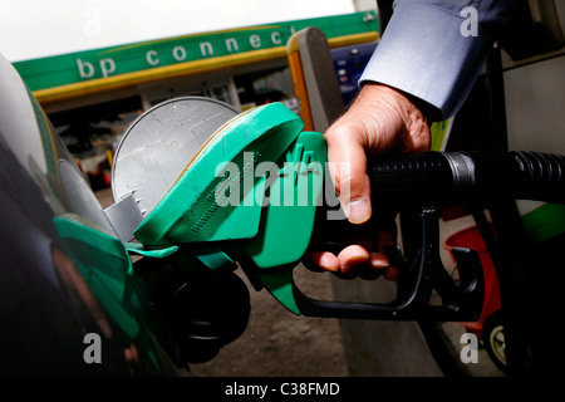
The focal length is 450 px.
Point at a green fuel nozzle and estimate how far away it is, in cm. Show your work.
Position in the image: (247, 196)
Opposite edges: (157, 246), (310, 133)
Apparent span = sqrt((310 - 157)**2 + (246 - 133)**2) = 190 px
Physical span ~ 15.0 cm
Distance from the camera = focal length * physical span / apparent span = 450 * 15.0 / 190 = 35.5 cm
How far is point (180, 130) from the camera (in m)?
0.418
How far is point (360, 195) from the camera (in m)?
0.402
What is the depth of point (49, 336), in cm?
27.2
